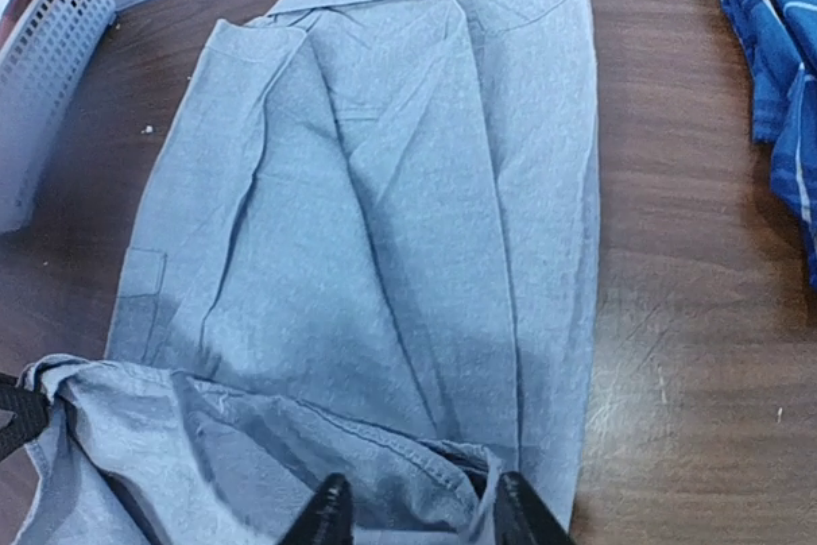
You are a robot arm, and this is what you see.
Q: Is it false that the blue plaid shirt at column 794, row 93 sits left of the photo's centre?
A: yes
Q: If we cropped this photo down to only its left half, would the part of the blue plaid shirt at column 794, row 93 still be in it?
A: no
